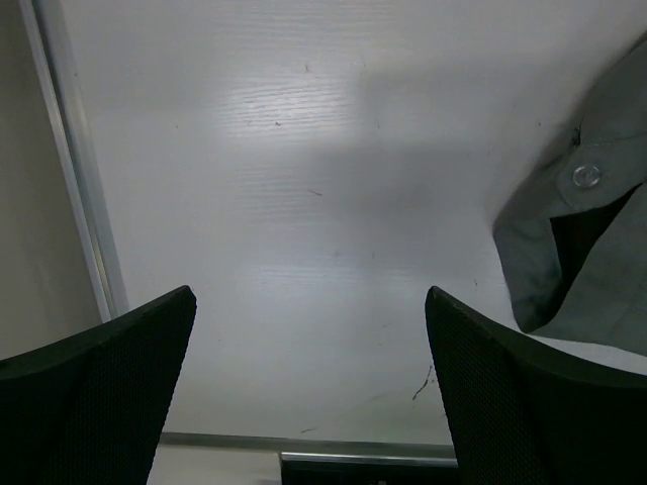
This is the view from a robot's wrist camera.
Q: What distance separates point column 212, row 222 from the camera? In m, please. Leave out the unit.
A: 0.328
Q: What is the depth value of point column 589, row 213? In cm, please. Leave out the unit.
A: 28.2
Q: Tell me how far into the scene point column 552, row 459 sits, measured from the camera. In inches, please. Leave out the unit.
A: 2.6
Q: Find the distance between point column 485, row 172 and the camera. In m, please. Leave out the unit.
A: 0.293
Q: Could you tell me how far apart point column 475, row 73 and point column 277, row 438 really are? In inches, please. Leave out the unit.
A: 14.4
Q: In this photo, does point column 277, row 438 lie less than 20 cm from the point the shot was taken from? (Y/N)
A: N.
